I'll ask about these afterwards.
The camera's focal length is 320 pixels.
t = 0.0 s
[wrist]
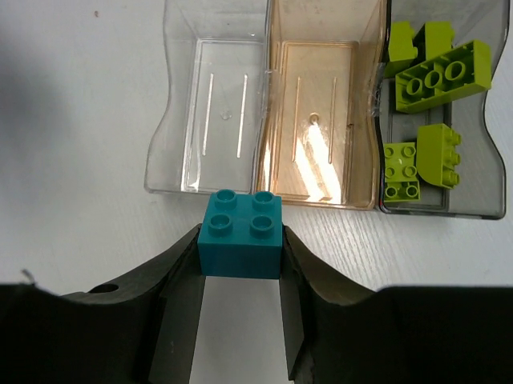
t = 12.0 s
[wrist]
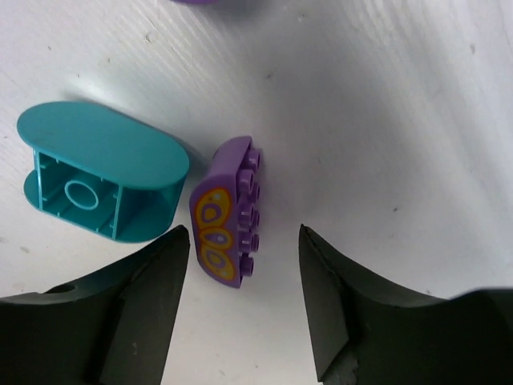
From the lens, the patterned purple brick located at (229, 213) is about 12.0 cm away.
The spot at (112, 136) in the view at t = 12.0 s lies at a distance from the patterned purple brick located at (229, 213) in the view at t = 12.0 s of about 5.5 cm.
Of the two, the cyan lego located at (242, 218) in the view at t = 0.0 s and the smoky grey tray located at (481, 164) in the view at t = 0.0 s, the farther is the smoky grey tray.
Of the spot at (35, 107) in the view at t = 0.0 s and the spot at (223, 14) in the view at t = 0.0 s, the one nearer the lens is the spot at (223, 14) in the view at t = 0.0 s.
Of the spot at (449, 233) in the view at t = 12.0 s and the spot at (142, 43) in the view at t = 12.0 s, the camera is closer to the spot at (142, 43) in the view at t = 12.0 s.
